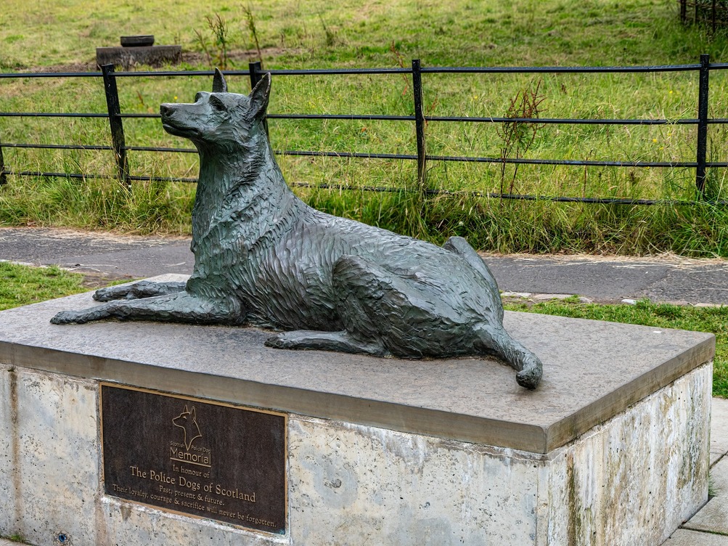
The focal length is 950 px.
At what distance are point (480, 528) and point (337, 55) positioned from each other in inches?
677

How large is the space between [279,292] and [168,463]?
0.78 metres

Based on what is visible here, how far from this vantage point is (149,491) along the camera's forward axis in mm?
3593

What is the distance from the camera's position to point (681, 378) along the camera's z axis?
3.65 metres

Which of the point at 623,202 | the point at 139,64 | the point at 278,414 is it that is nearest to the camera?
the point at 278,414

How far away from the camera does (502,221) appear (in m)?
8.08

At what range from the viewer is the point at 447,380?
328 centimetres

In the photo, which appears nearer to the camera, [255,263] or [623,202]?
[255,263]

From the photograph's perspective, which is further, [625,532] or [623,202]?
[623,202]

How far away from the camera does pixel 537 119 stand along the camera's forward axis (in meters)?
8.02

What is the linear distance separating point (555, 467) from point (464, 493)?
30 cm

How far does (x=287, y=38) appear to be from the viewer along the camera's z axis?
21.6 m

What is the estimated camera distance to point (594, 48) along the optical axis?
18476 mm

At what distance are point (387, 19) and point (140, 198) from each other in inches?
570

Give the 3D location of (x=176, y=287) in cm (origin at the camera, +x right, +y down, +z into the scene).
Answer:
(-85, 7, 430)

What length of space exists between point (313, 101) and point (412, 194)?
3.49 metres

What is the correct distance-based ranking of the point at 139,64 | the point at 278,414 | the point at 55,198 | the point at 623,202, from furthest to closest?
the point at 139,64 → the point at 55,198 → the point at 623,202 → the point at 278,414

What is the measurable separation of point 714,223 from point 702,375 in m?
4.10

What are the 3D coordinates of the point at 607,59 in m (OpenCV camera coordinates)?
(4.46, -3.92, 17.40)

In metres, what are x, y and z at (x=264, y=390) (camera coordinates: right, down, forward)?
(-0.34, 0.40, 3.25)

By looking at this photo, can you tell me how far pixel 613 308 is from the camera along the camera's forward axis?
20.0 ft

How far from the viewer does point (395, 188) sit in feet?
28.0
